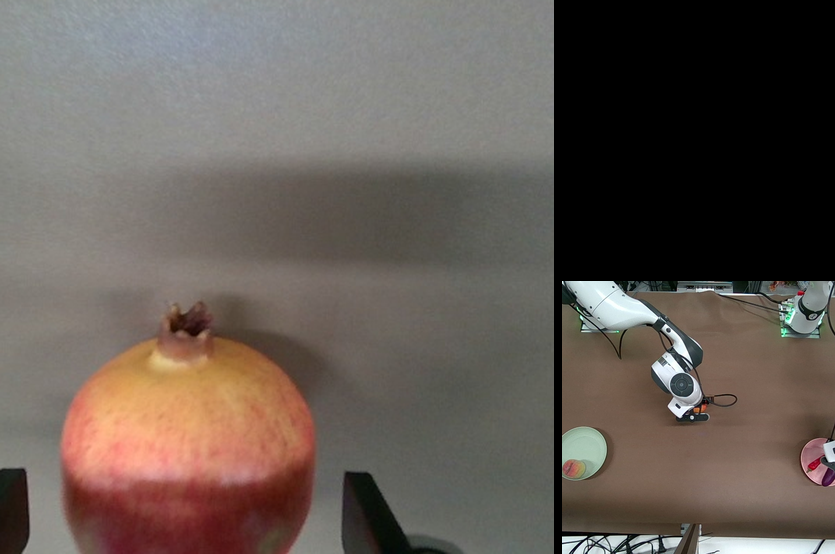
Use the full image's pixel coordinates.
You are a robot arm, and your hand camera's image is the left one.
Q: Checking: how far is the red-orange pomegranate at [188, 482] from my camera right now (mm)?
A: Approx. 125mm.
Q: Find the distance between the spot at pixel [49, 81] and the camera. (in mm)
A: Approx. 162mm.
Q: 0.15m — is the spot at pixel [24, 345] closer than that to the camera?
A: Nope.
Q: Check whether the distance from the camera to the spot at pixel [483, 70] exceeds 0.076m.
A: Yep.
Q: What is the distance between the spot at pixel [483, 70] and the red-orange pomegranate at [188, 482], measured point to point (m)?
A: Approx. 0.138m.
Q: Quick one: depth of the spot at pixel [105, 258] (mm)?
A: Approx. 179mm.
